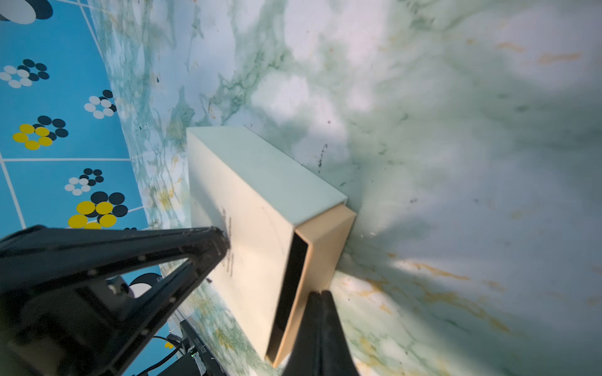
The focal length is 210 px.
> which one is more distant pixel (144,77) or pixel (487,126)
Pixel (144,77)
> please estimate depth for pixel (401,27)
72 millimeters
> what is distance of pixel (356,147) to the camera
92 millimeters
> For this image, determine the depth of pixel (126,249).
92 millimeters
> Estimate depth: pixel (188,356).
372 millimeters
